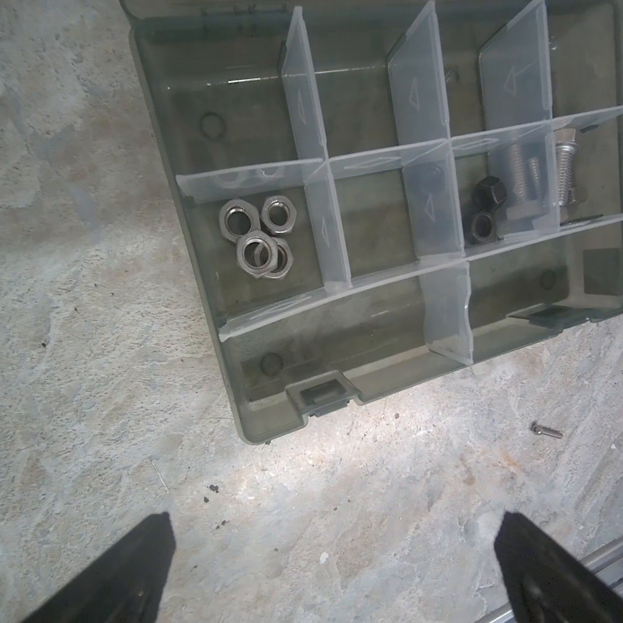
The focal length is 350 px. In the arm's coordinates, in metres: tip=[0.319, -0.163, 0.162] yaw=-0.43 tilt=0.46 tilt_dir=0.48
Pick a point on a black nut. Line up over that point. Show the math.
Black nut: pixel (489, 195)
Going straight down, the gripper lands at: (266, 384)
Error right in the picture ≈ 0.160 m
Error up in the picture ≈ 0.124 m
Picture right, in the arm's axes = (cos(yaw), sin(yaw)) = (cos(-0.43), sin(-0.43)) = (0.909, -0.417)
Picture up, in the arm's axes = (-sin(yaw), cos(yaw)) = (0.417, 0.909)
Move = error right × picture right + error up × picture up = 0.160 × (0.909, -0.417) + 0.124 × (0.417, 0.909) = (0.197, 0.046) m
Target = tip + move = (0.319, -0.163) + (0.197, 0.046) = (0.516, -0.117) m
Length of the move = √(0.197² + 0.046²) = 0.202 m
Lined up before moving (within 0.02 m)? 0.202 ≥ 0.02, so no
